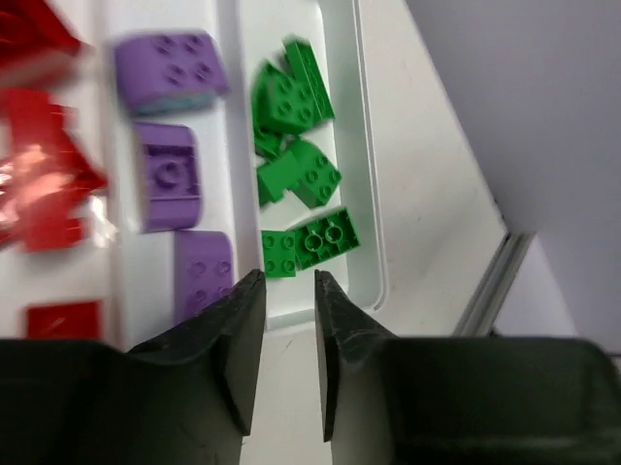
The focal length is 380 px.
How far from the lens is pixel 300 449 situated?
0.282 meters

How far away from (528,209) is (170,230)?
0.512 metres

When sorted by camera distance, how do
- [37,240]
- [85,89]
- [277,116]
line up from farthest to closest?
[277,116], [85,89], [37,240]

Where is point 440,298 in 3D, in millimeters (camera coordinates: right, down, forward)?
(148, 68, 410)

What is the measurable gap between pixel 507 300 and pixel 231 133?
429 millimetres

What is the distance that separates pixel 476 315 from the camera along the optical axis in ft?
1.492

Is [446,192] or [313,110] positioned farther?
[446,192]

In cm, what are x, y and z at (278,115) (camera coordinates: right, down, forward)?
(-1.6, -7.9, 24.9)

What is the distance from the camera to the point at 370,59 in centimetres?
36.9

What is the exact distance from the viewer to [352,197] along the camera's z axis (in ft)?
1.017

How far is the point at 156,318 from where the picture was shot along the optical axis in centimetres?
22.1

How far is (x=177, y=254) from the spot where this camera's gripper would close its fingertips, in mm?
100

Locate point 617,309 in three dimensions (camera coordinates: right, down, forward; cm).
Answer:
(46.7, 10.9, 56.0)

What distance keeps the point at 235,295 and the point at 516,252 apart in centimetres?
54.4

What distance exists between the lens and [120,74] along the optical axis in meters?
0.194

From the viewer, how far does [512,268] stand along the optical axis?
1.712 feet

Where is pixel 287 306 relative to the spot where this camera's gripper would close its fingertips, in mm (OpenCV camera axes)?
(-6, 35, 130)

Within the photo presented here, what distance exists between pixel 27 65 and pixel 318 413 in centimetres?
28.3

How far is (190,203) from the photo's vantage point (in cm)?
21.9

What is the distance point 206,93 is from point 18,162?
0.357 ft

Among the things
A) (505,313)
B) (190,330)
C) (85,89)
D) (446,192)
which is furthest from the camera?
(505,313)

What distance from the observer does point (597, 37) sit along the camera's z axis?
38.2cm

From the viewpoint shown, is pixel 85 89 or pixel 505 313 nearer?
pixel 85 89

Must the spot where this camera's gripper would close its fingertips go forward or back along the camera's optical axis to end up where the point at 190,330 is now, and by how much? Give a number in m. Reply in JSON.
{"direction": "back", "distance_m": 0.064}

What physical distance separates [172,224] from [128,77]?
0.080 metres

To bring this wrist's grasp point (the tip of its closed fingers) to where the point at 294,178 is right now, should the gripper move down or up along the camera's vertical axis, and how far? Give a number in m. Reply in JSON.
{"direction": "up", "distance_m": 0.055}
